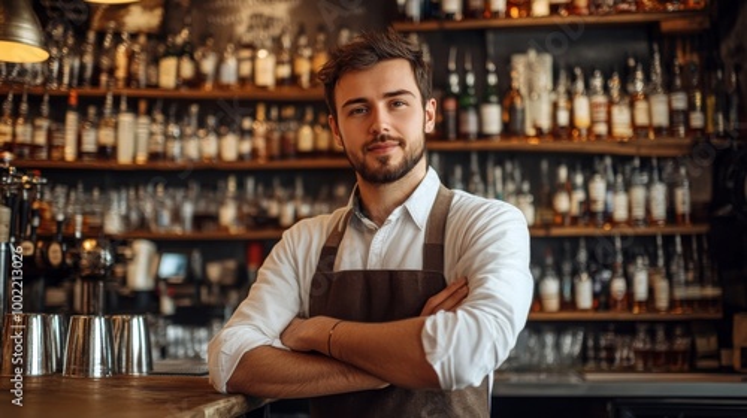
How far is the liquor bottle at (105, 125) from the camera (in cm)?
412.9
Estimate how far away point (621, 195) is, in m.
3.881
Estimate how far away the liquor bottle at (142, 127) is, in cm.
412.9
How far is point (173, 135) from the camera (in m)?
4.148
